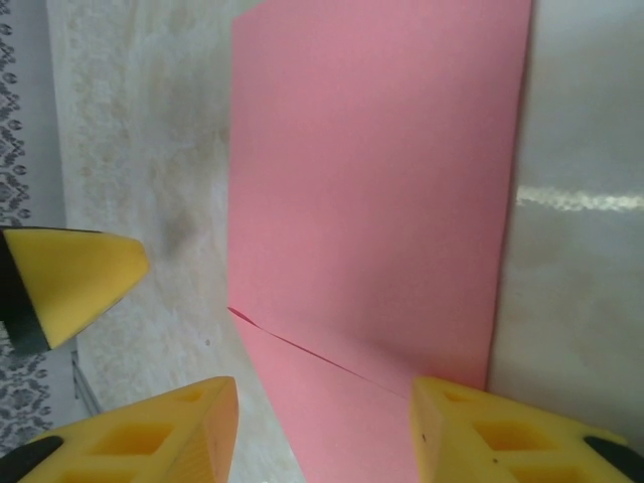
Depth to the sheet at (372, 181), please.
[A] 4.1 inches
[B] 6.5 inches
A
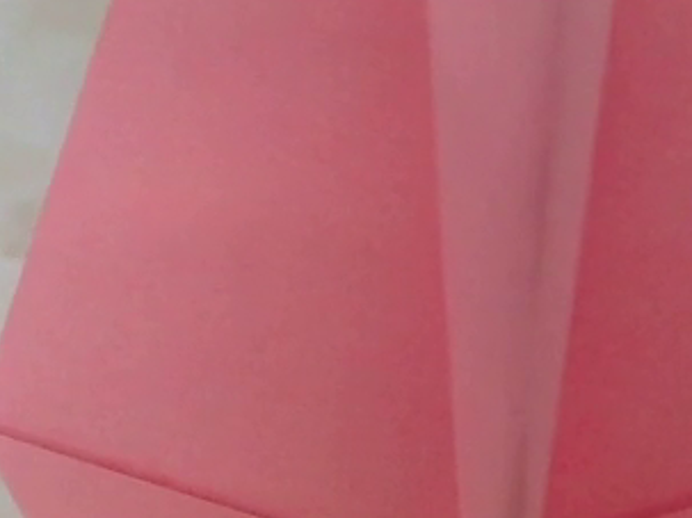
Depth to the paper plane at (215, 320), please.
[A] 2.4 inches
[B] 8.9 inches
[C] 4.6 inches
C
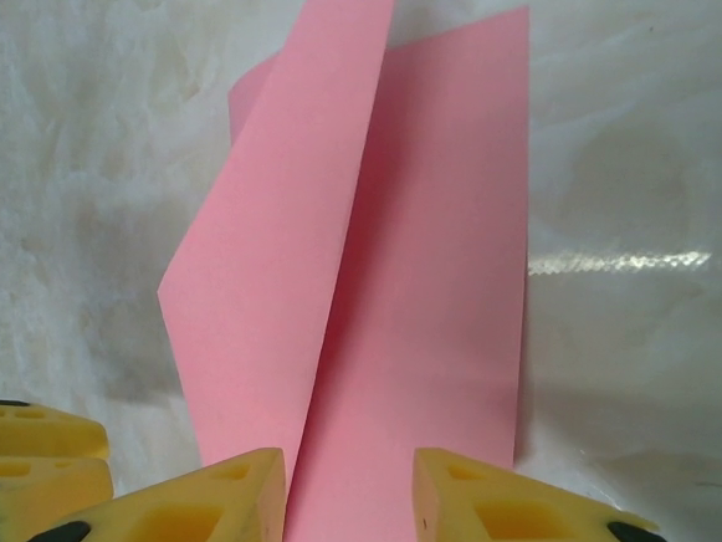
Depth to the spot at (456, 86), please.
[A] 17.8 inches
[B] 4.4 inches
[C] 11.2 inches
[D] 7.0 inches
B
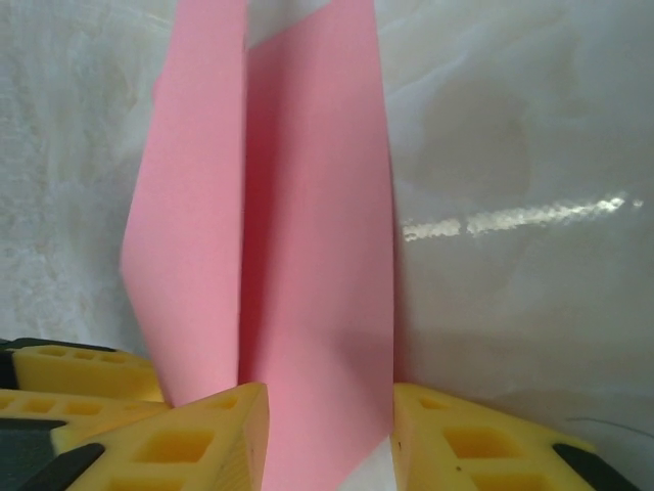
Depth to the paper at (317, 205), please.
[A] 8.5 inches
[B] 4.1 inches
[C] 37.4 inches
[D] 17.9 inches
B
